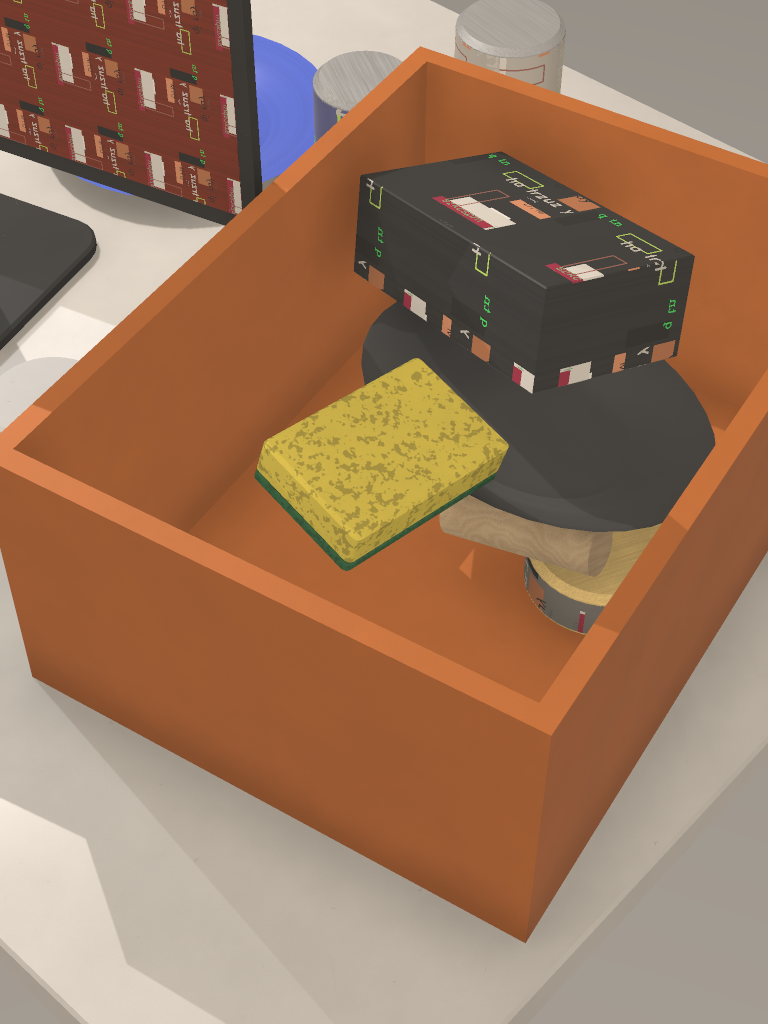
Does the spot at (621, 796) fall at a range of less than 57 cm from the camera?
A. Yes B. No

B

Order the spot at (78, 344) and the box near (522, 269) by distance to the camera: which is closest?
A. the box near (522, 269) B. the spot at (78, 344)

A

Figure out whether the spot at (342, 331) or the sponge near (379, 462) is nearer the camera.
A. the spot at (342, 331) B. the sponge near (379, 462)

B

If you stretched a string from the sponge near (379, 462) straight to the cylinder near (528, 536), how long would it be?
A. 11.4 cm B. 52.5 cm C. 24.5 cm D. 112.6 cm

A

